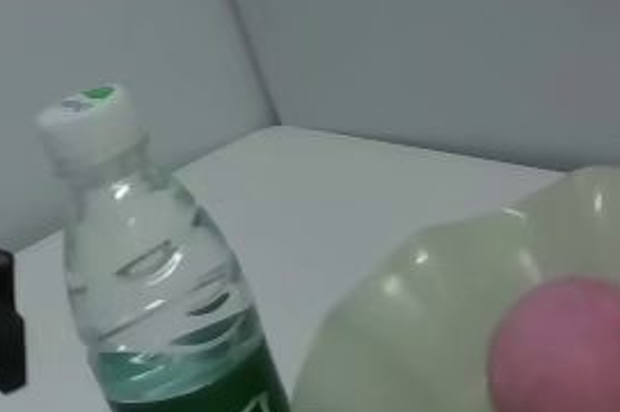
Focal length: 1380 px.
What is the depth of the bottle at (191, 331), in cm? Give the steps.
True span ≈ 5.6 cm
Edges: (94, 368), (255, 307)
Apparent span = √((255 - 94)² + (368 - 307)²) = 172 px
Distance from the camera = focal length · true span / apparent span = 1380 · 5.6 / 172 = 44.9 cm
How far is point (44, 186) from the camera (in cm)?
91.6
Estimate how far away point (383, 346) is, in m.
0.514
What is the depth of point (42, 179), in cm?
91.5
